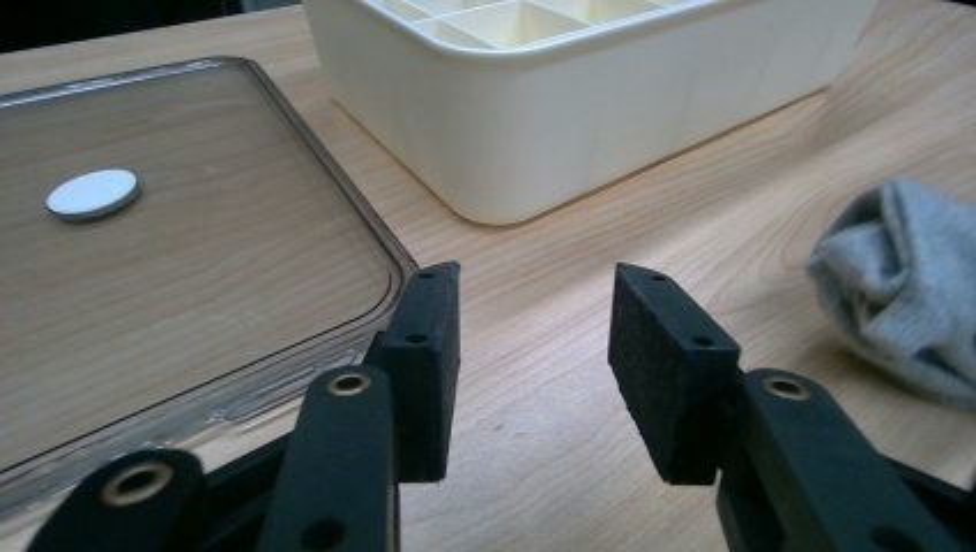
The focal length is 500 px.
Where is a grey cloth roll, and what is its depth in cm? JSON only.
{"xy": [891, 258], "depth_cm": 13.2}
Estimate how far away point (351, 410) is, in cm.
6.3
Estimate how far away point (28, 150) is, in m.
0.262
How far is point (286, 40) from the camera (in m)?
0.379
